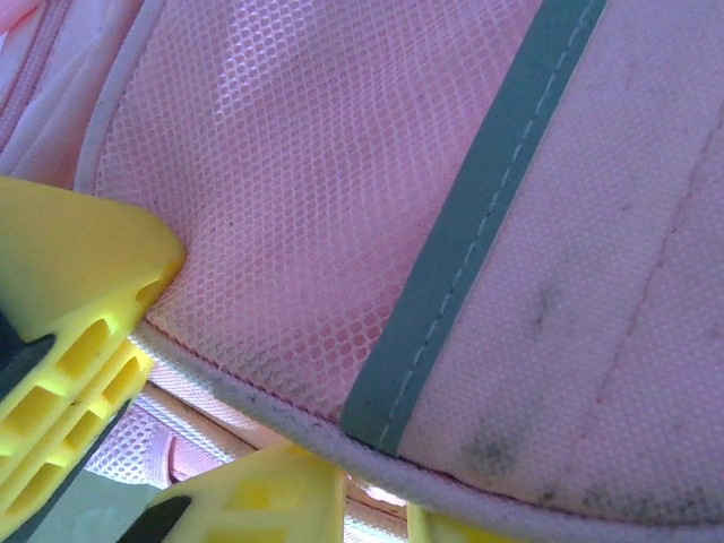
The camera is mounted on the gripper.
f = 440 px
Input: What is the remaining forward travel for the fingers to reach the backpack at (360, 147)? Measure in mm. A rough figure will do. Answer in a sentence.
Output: Counting only the direction the gripper points, the backpack is ahead of the jaw tips by 20 millimetres.
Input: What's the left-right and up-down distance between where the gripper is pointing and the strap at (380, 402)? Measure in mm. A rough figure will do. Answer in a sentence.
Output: Depth aside, aligning with the strap needs a move of 1 millimetre right and 25 millimetres up.
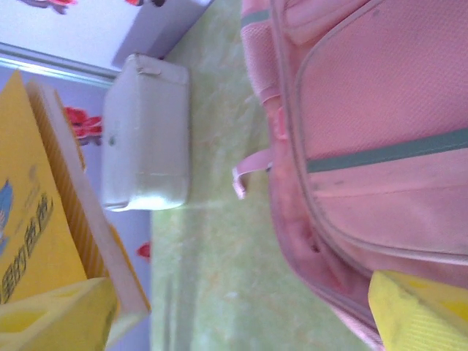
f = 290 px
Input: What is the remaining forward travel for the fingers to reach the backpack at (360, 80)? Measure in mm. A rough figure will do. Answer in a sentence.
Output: Counting only the direction the gripper points, the backpack is ahead of the jaw tips by 114 millimetres.
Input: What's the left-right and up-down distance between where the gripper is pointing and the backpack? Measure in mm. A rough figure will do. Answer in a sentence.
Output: Depth aside, aligning with the backpack needs a move of 75 millimetres right and 52 millimetres up.
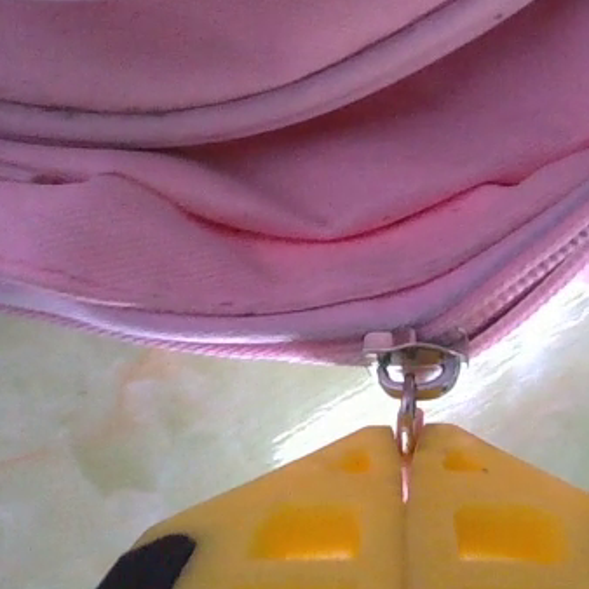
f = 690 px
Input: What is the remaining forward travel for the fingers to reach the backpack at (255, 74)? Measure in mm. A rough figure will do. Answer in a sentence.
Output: Counting only the direction the gripper points, the backpack is ahead of the jaw tips by 33 millimetres.
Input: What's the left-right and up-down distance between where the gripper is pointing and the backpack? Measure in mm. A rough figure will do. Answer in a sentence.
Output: Depth aside, aligning with the backpack needs a move of 24 millimetres left and 39 millimetres up.
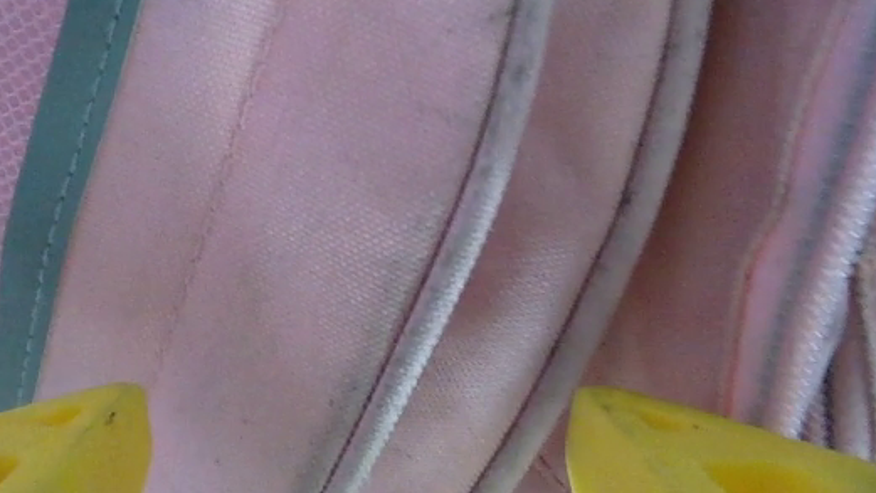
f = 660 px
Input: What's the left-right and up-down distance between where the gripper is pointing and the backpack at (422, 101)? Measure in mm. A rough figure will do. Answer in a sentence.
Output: Depth aside, aligning with the backpack needs a move of 7 millimetres right and 41 millimetres up.
